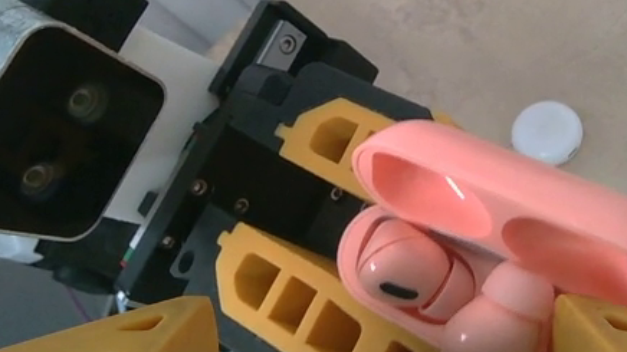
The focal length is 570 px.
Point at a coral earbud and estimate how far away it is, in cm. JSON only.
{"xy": [406, 270], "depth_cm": 10.3}
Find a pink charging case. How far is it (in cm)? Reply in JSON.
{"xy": [479, 232], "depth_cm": 10.2}
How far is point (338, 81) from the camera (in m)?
0.14
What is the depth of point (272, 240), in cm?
13.1
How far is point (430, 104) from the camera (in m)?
0.49
